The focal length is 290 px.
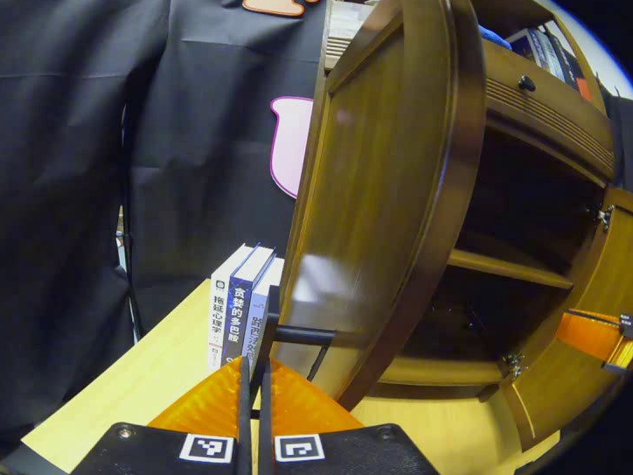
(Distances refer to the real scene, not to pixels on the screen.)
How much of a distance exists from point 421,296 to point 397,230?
31mm

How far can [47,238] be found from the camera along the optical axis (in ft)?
1.062

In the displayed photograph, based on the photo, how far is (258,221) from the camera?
0.726 meters

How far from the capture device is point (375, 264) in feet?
0.413

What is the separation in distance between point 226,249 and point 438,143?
0.726 m

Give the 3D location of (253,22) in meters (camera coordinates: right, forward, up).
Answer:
(-0.121, 0.506, 0.632)

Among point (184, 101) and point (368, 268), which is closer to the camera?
point (368, 268)

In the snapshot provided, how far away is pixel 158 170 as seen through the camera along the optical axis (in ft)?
1.727

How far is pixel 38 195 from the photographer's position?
273 millimetres

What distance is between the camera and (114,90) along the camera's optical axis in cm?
33.9

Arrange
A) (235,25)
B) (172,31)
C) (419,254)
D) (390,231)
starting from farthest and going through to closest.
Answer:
(235,25), (172,31), (390,231), (419,254)

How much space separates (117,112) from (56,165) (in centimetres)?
17.0

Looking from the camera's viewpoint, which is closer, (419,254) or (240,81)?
(419,254)

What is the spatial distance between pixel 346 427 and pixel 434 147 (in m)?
0.110

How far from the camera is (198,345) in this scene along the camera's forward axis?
20.61 inches

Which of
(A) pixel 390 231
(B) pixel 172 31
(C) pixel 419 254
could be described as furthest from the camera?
(B) pixel 172 31

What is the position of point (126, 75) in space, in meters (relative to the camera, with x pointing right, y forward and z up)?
(-0.334, 0.349, 0.353)

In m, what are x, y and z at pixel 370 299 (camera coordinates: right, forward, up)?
(0.025, 0.123, -0.031)

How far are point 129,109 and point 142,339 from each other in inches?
22.21

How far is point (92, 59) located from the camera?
261 mm

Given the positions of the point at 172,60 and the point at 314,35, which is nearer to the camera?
the point at 172,60

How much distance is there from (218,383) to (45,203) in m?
0.464

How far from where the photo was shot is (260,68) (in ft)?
1.856
